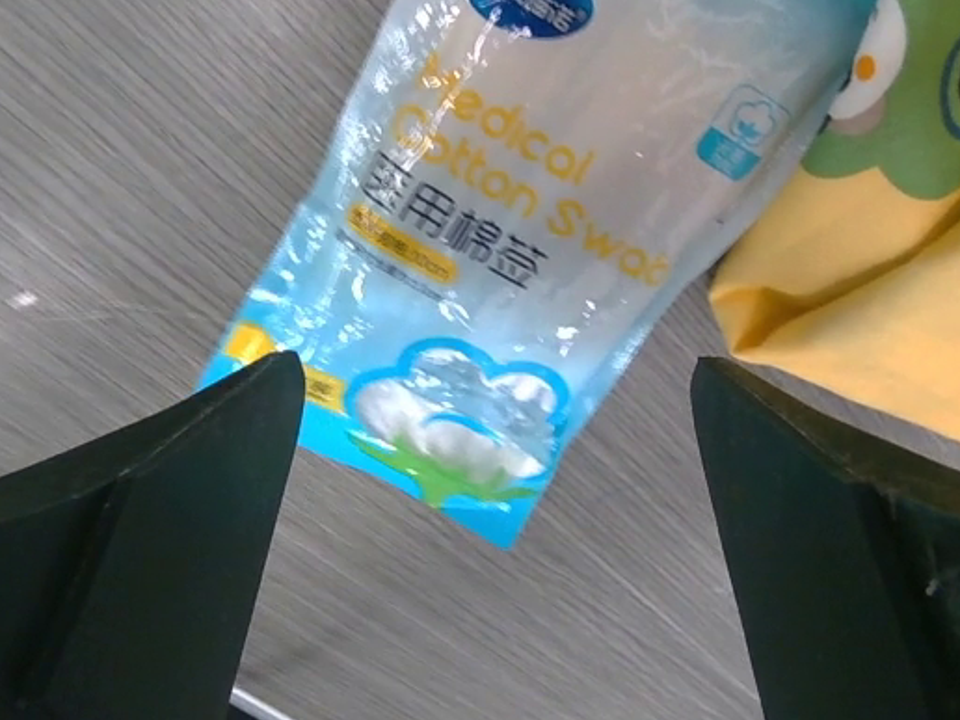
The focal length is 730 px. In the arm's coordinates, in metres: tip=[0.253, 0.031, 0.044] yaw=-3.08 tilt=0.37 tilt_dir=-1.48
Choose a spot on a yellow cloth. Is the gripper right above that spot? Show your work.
Yellow cloth: at (921, 276)
Going straight down, the gripper lands at: (497, 309)
Gap right in the image ≈ 0.090 m
Gap up in the image ≈ 0.014 m
Image right, in the arm's axes = (cos(yaw), sin(yaw)) = (cos(-3.08), sin(-3.08)) = (-0.998, -0.062)
Image up, in the arm's axes = (-sin(yaw), cos(yaw)) = (0.062, -0.998)
Move = gap right · image right + gap up · image up = 0.090 · (-0.998, -0.062) + 0.014 · (0.062, -0.998) = (-0.089, -0.020) m
Target = tip + move = (0.253, 0.031) + (-0.089, -0.020) = (0.164, 0.011) m
Length of the move = √((-0.089)² + (-0.020)²) = 0.091 m
Lined up (within 0.02 m)? 0.091 ≥ 0.02, so no
